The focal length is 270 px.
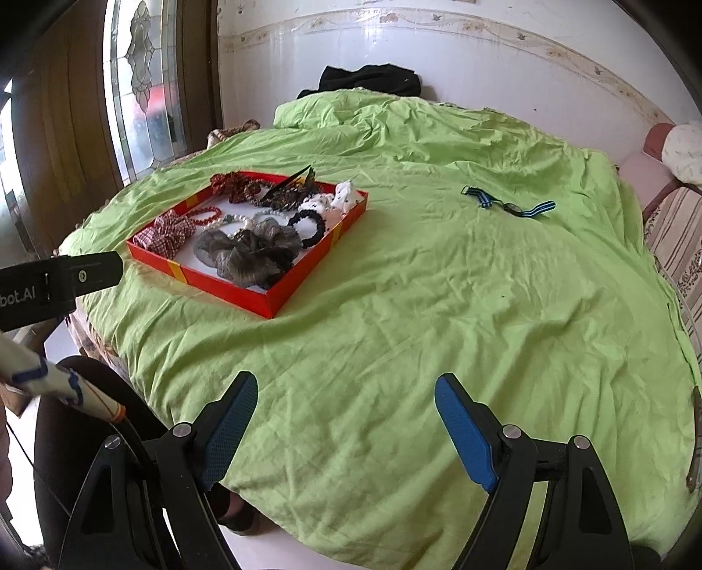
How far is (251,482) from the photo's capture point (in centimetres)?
14.7

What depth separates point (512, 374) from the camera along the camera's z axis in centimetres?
19.0

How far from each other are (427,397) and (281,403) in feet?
0.35

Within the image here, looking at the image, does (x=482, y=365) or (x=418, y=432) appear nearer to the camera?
(x=418, y=432)

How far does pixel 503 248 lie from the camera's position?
353 mm

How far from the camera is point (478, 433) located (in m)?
0.07

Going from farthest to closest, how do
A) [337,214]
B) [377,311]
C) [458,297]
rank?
[337,214], [458,297], [377,311]

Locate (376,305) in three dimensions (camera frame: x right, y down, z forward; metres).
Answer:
(0.028, 0.003, 0.252)

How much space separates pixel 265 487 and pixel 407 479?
0.312 ft

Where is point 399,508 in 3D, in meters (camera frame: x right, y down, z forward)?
(0.033, 0.130, 0.130)

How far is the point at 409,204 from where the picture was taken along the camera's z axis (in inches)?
16.46

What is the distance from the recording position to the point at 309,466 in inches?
6.03

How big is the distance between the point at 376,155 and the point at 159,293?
591mm

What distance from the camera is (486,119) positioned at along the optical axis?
1.611ft

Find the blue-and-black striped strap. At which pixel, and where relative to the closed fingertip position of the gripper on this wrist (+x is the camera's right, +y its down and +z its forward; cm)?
(509,205), offset (34.5, -24.3, 34.1)

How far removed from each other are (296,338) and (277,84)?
1231 millimetres

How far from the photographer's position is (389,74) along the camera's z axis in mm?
631

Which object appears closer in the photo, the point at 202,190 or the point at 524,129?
the point at 202,190
